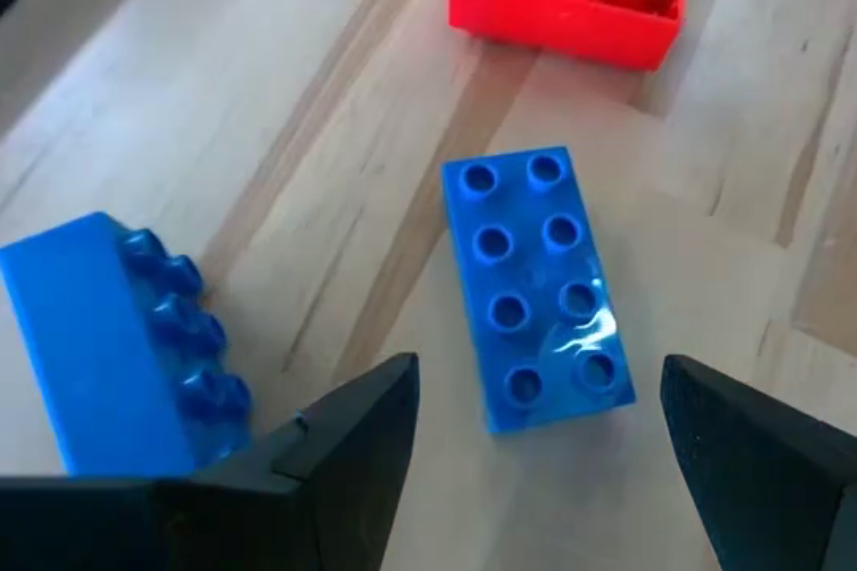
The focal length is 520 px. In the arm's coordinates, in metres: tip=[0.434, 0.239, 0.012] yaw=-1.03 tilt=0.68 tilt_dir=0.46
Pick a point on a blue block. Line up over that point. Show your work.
Blue block: pixel (536, 287)
Spot straight below the gripper: (550, 380)
Error right in the image ≈ -0.003 m
Error up in the image ≈ 0.020 m
Image right, in the arm's axes = (cos(yaw), sin(yaw)) = (cos(-1.03), sin(-1.03)) = (0.515, -0.857)
Image up, in the arm's axes = (-sin(yaw), cos(yaw)) = (0.857, 0.515)
Move = error right · image right + error up · image up = -0.003 · (0.515, -0.857) + 0.020 · (0.857, 0.515) = (0.016, 0.013) m
Goal = tip + move = (0.434, 0.239) + (0.016, 0.013) = (0.450, 0.252) m
Length of the move = √(0.016² + 0.013²) = 0.021 m
Lined up to begin with (within 0.02 m)? 0.021 ≥ 0.02, so no
